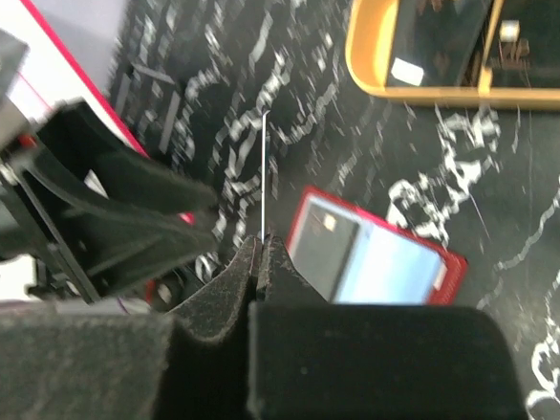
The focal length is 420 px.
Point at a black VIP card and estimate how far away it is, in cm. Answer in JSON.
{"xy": [445, 3], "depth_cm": 29.8}
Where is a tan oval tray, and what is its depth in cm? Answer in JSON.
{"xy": [375, 6], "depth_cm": 32.8}
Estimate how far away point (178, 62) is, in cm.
56.0
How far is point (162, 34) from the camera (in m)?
0.59
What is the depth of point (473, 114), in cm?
30.2
